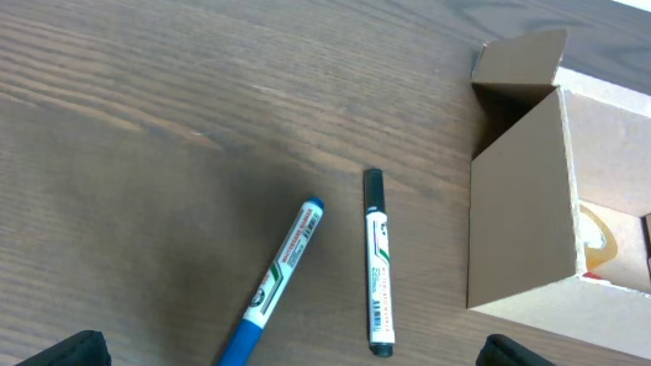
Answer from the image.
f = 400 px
Question: Suppose the blue marker at 244,340 is pushed on its left side, camera view. Does it slide toward the black cap at 374,175?
Answer: yes

Question: Would light from a torch held at the blue marker at 244,340 have to travel left or right across the picture to reach the black cap at 374,175?
Answer: right

